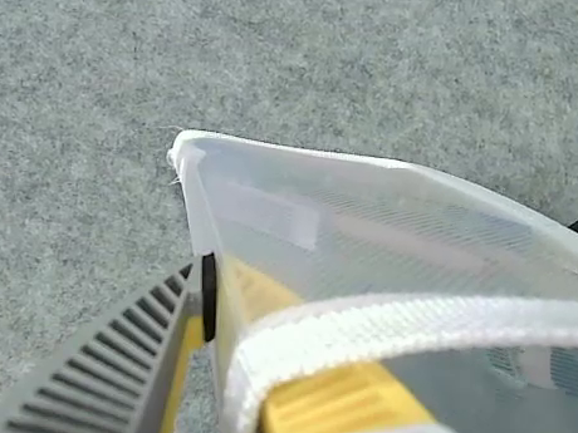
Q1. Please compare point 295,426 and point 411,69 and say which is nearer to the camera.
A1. Point 295,426

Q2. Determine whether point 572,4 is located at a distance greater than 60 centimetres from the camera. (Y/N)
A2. N

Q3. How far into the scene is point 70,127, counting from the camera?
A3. Around 28.6 centimetres

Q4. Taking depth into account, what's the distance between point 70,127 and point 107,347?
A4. Around 21.6 centimetres

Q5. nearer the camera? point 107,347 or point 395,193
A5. Point 107,347

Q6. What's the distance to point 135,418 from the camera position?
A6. Around 8.3 centimetres

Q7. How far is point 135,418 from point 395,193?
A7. Around 22.5 centimetres

